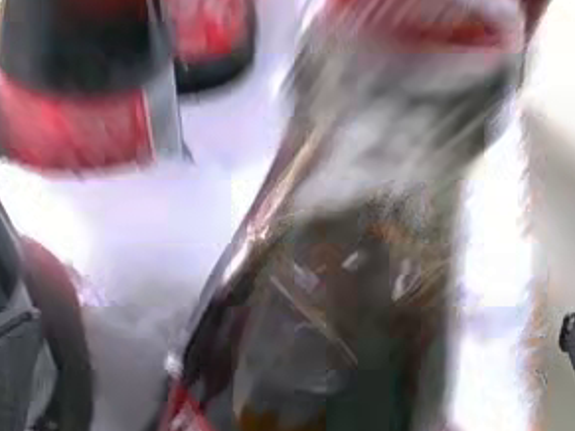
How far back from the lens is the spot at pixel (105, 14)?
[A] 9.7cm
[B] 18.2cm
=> [B]
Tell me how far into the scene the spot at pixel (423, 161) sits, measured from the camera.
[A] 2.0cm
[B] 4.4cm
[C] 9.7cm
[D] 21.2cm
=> [C]
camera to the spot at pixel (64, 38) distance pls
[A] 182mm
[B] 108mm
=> [A]
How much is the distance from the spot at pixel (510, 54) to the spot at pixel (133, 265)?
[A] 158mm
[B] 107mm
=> [B]
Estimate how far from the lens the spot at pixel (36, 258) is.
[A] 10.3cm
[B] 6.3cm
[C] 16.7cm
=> [C]
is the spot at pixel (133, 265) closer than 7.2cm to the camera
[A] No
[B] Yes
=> [A]
